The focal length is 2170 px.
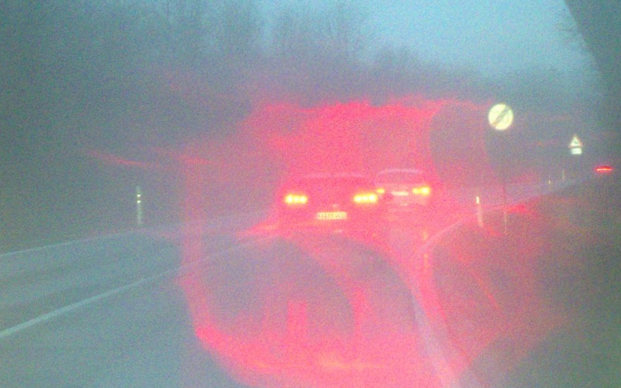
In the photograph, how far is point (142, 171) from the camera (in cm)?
5878

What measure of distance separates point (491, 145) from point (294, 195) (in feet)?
46.3

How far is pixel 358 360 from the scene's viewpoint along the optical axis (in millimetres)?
33977

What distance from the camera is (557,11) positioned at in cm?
4728

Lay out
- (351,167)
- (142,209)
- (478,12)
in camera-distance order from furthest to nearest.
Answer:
(142,209), (478,12), (351,167)

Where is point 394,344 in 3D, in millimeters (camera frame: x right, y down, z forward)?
(1317, 2351, 34153)

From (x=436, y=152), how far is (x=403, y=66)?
2.00m

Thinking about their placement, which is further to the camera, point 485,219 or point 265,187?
point 485,219

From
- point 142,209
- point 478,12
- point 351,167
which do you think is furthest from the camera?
point 142,209

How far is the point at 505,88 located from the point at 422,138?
82.5 inches

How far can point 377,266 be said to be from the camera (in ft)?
112

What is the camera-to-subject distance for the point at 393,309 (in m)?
33.8

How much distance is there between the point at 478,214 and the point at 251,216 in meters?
14.2

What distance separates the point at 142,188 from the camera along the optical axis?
58.8 m

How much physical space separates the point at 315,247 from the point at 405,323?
1.84 m

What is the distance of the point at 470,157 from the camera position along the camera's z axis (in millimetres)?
47579

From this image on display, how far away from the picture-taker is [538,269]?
47504mm

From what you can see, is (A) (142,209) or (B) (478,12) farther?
(A) (142,209)

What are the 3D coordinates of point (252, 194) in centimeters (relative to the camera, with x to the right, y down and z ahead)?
(-91, 1, 3415)

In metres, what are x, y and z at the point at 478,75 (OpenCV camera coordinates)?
(3.66, -2.58, 47.44)

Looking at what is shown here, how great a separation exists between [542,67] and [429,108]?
263 centimetres

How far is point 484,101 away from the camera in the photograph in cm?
4752

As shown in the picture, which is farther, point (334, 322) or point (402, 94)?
point (402, 94)
